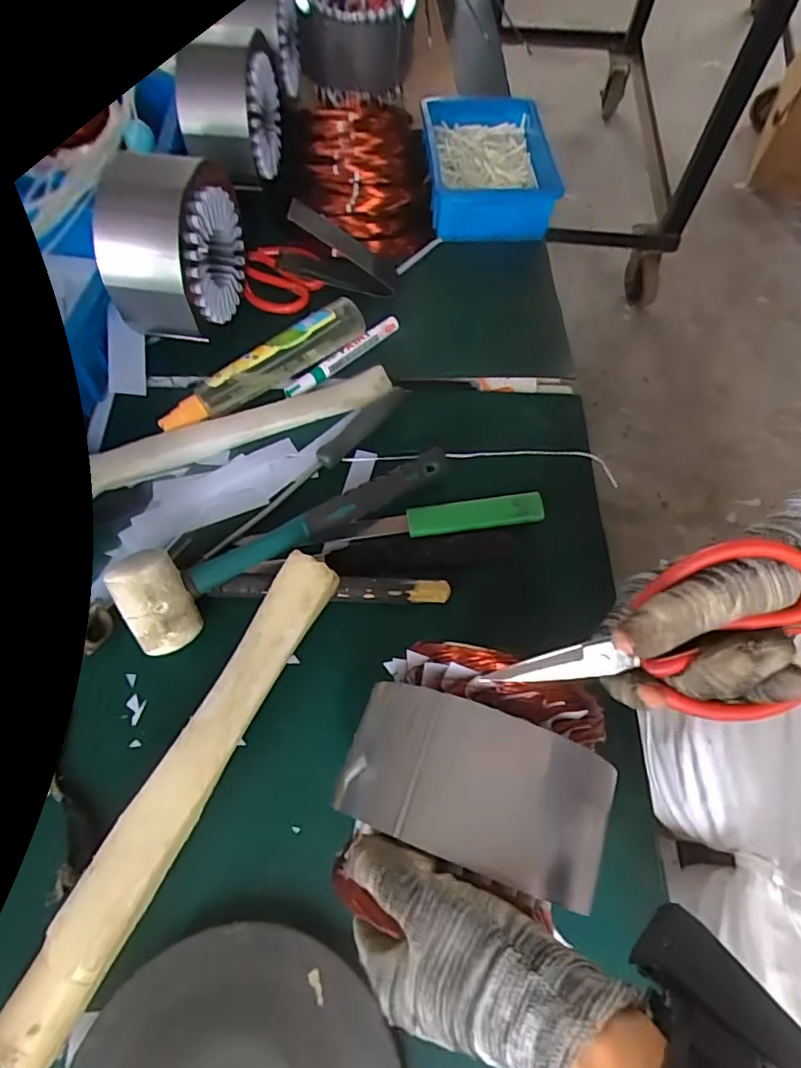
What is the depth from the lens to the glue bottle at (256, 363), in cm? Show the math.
Edge pixels: (165, 431), (359, 310)
True span parallel to the image plane ≈ 21.8 cm
Span in pixels = √((359 − 165)² + (431 − 310)²) = 229 px
Focal length ≈ 550 px
Depth = focal length × true span ÷ span in pixels = 550 × 21.8 ÷ 229 = 52.4 cm
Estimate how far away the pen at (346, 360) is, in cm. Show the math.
Edge pixels: (285, 396), (398, 321)
True span parallel to the image plane ≈ 13.4 cm
Span in pixels = √((398 − 285)² + (396 − 321)²) = 136 px
Depth = focal length × true span ÷ span in pixels = 550 × 13.4 ÷ 136 = 54.2 cm
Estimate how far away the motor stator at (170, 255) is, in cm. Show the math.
Edge pixels: (168, 155), (168, 336)
True span parallel to the image plane ≈ 16.6 cm
Span in pixels = 336 − 155 = 181 px
Depth = focal length × true span ÷ span in pixels = 550 × 16.6 ÷ 181 = 50.4 cm
